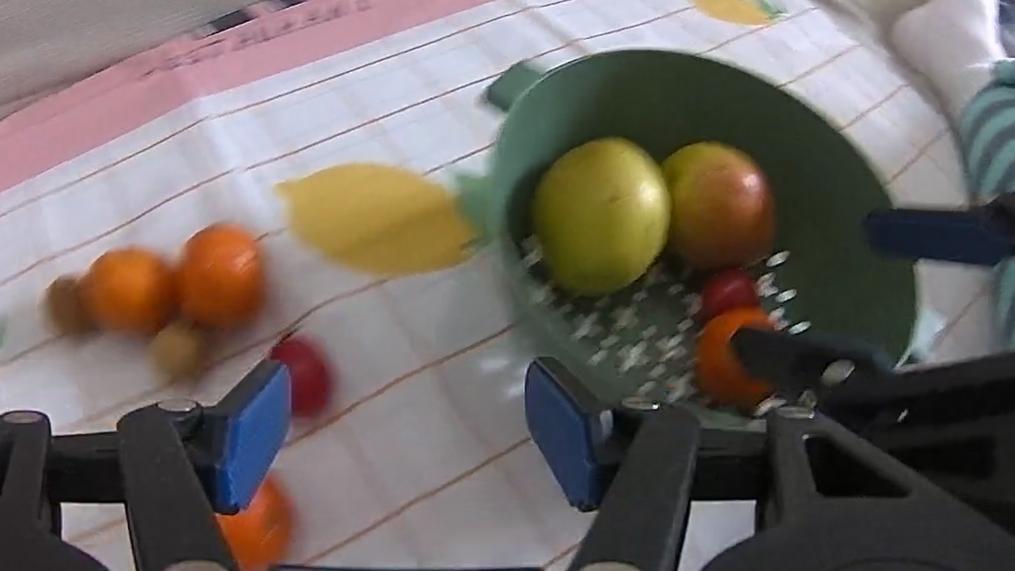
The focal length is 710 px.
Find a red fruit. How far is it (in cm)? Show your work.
Location: (314, 367)
Edge pixels: (288, 337), (320, 413)
Span in pixels = √((320 − 288)² + (413 − 337)²) = 82 px
Physical span ≈ 3.5 cm
Distance = focal length × physical span / span in pixels = 710 × 3.5 / 82 = 30.3 cm
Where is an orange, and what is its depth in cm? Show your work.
Location: (219, 263)
Edge pixels: (221, 223), (221, 327)
Span in pixels = 327 − 223 = 104 px
Physical span ≈ 4.5 cm
Distance = focal length × physical span / span in pixels = 710 × 4.5 / 104 = 30.7 cm
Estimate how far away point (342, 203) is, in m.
0.368
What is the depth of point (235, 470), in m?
0.101
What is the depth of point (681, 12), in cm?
49.1
